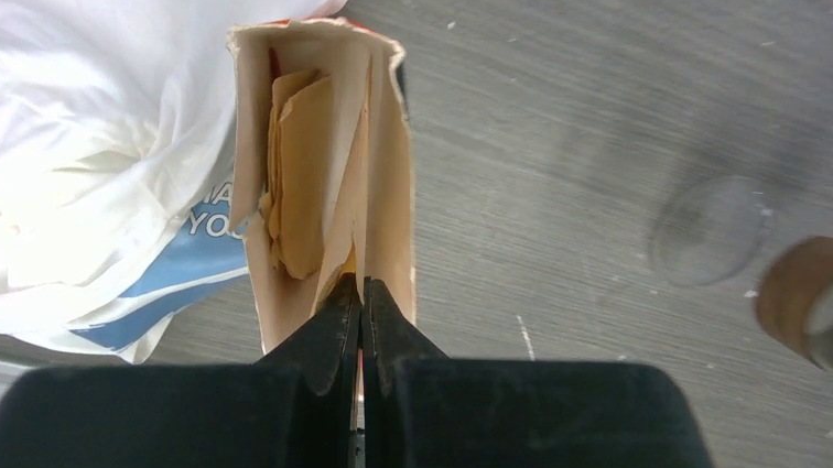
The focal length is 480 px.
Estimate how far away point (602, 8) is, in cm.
27.0
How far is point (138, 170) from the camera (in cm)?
21.0
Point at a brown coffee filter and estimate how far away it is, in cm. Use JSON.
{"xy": [799, 276], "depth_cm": 23.4}
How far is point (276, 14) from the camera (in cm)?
23.6
